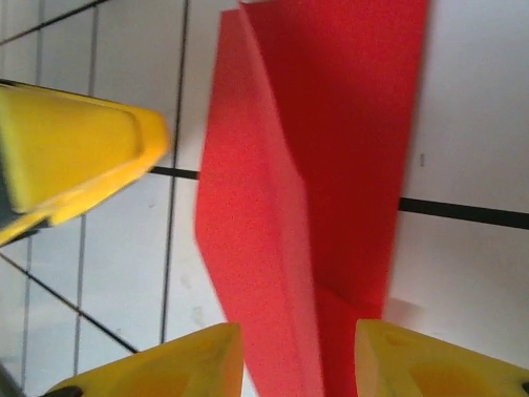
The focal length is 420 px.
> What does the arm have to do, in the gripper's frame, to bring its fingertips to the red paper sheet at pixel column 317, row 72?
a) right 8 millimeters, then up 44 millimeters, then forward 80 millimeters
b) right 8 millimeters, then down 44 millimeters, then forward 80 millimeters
a
